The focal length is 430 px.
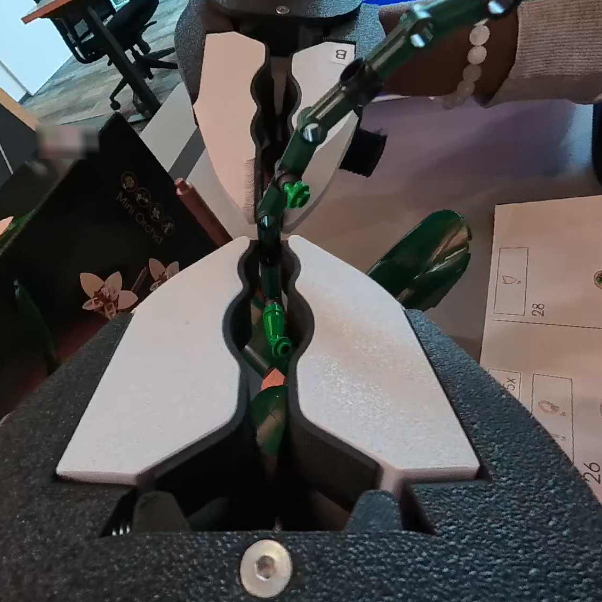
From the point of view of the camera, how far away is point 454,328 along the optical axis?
29.5 centimetres

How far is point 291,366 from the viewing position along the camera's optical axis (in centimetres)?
8.3

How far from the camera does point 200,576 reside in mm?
51

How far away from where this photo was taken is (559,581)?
5.7cm

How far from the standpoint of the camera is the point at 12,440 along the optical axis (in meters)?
0.067

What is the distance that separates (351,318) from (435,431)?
0.096 ft

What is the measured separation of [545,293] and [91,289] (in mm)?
275

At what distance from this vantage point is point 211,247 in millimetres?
319

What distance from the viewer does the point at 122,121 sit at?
0.241 metres

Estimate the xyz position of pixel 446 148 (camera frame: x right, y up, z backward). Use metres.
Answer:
(0.129, 0.140, -0.392)

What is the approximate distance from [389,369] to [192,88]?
5.41 inches

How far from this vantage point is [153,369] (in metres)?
0.080

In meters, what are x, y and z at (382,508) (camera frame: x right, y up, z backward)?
(0.011, -0.028, -0.062)

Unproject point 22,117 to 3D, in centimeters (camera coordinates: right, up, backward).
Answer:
(-21.3, 14.1, -30.2)

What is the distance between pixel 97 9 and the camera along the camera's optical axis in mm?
2351
